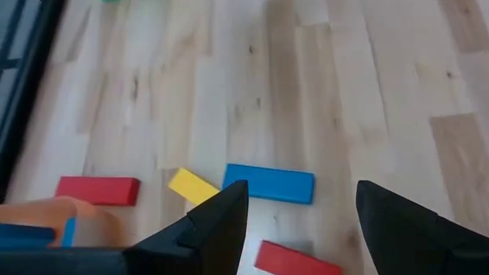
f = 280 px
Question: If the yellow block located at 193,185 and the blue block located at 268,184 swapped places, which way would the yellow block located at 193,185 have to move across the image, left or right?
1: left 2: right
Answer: 2

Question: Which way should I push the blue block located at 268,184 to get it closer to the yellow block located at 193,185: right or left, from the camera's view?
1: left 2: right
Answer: 1

